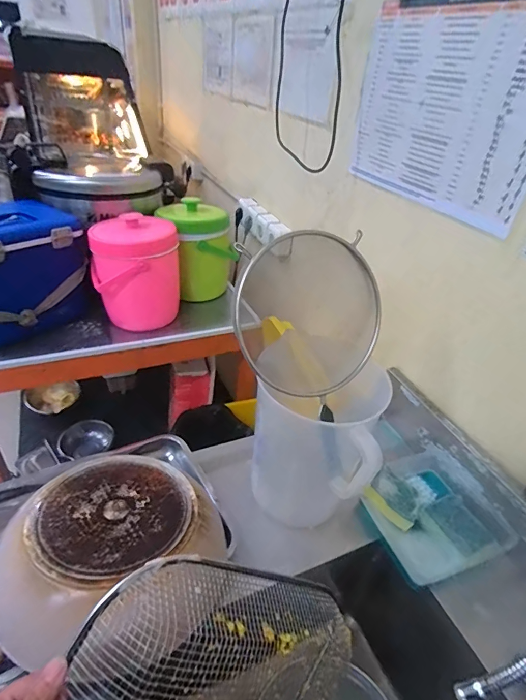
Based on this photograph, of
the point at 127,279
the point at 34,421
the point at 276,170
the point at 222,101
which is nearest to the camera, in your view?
the point at 127,279

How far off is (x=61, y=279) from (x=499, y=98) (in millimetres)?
959

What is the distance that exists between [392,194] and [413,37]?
0.25 metres

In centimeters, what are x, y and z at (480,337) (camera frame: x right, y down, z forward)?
(37.0, -2.2, 69.3)

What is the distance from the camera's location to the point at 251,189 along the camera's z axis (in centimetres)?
144.0

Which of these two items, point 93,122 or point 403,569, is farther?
point 93,122

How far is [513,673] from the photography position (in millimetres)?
356

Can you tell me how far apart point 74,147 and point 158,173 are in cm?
60.5

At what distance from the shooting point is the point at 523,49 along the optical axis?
1.744ft

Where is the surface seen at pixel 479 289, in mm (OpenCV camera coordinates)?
(357, -100, 670)

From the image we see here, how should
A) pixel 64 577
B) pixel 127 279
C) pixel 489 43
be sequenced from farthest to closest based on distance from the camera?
pixel 127 279, pixel 489 43, pixel 64 577

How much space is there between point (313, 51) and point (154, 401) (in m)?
1.47

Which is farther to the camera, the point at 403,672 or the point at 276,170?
the point at 276,170

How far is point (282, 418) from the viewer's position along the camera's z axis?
1.962 ft

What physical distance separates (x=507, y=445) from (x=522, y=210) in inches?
14.87

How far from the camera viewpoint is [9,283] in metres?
0.92

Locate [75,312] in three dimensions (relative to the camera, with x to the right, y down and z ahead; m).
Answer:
(-0.490, -0.099, 1.066)

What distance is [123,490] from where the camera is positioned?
55.9 centimetres

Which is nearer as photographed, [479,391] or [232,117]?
[479,391]

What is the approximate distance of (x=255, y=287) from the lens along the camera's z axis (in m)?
1.26

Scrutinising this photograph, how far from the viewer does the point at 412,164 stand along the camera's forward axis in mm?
739

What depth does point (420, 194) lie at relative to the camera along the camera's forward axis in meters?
0.72

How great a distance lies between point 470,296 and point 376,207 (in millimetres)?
264
